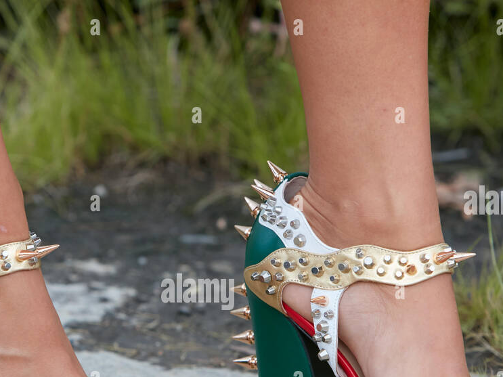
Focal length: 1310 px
I'm wondering whether the gold ankle strap at pixel [347, 268] is less wide than 5 cm. (Y/N)
Y.
